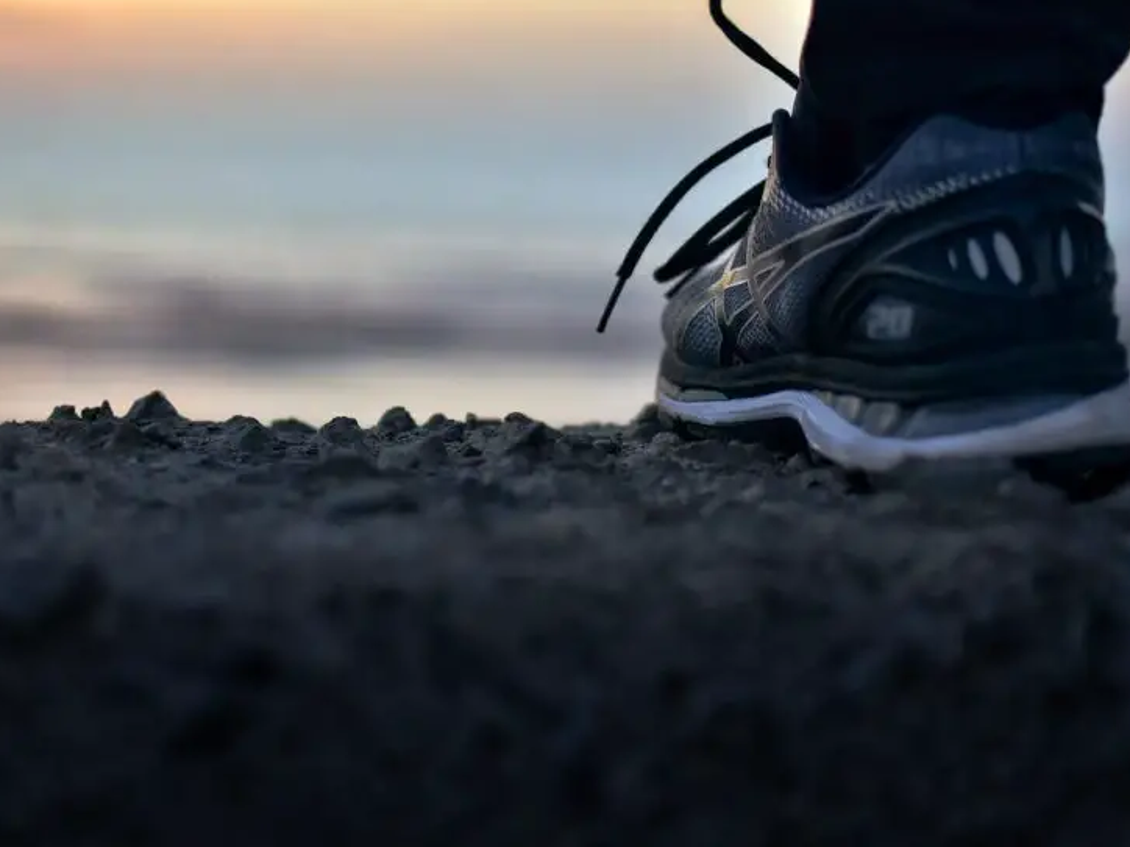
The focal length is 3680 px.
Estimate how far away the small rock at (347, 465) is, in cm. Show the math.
Edge pixels: (304, 473), (381, 473)
Physical size ≈ 2.3 cm
Size in pixels = 381 - 304 = 77 px
Depth = focal length * physical size / size in pixels = 3680 * 2.3 / 77 = 109.9 cm
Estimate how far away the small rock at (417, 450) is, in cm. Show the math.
Edge pixels: (379, 465), (446, 446)
Physical size ≈ 2.2 cm
Size in pixels = sqrt((446 - 379)^2 + (465 - 446)^2) = 70 px
Depth = focal length * physical size / size in pixels = 3680 * 2.2 / 70 = 115.7 cm
